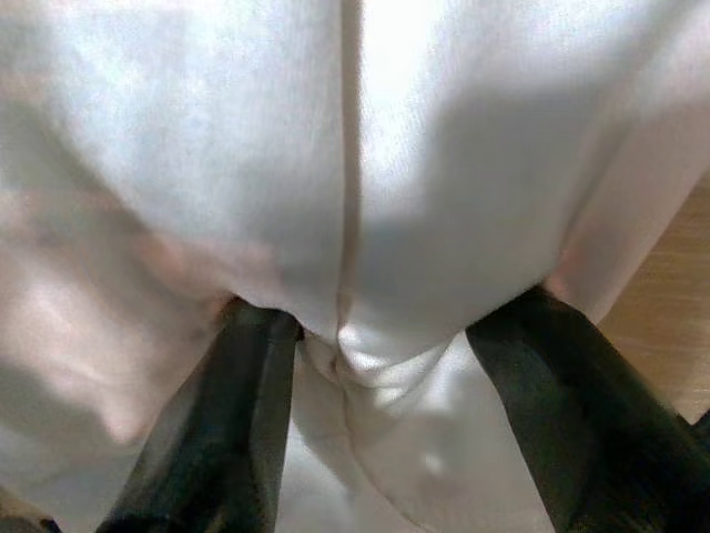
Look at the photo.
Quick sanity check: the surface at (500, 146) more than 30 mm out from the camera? Yes.
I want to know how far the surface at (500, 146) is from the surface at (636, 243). Best guess: 39 mm.
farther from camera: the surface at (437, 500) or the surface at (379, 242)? The more distant is the surface at (437, 500).
